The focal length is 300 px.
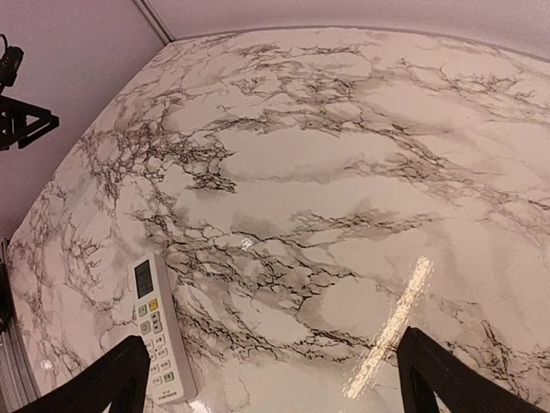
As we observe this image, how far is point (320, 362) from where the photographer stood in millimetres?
190

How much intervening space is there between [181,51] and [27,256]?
1.853 ft

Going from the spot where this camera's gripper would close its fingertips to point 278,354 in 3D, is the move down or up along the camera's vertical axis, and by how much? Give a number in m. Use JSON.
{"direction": "down", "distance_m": 0.061}

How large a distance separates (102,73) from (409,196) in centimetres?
78.2

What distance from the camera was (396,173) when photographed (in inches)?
9.57

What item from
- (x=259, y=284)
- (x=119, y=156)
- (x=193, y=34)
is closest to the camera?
(x=259, y=284)

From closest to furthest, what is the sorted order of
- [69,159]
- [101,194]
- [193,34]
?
1. [101,194]
2. [69,159]
3. [193,34]

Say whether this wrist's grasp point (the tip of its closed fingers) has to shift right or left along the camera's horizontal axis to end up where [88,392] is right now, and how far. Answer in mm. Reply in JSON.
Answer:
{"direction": "left", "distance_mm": 50}

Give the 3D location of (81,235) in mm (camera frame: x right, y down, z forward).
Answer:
(-287, 47, 392)

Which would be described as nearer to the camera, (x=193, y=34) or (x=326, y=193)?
(x=326, y=193)

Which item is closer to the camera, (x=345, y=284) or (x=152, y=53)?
(x=345, y=284)

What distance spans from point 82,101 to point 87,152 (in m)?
0.204

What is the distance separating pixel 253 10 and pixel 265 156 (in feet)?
1.298

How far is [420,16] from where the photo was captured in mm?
335

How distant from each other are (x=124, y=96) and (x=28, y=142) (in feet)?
1.028

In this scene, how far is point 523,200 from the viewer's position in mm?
180

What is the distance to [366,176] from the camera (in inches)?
9.97

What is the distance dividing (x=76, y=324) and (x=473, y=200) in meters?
0.451

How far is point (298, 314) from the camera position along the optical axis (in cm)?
21.5

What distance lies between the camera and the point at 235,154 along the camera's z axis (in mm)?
337

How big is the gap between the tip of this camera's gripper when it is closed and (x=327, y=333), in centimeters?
12.0

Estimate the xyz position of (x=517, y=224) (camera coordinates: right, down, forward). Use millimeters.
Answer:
(195, 15, 174)

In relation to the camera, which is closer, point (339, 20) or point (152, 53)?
point (339, 20)

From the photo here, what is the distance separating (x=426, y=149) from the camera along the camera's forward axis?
0.242 metres

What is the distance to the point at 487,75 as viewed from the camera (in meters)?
0.252

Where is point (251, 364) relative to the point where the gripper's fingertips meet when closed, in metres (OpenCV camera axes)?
(-0.015, 0.072, 0.113)

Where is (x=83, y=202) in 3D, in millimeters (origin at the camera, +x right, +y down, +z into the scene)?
(-313, -3, 437)
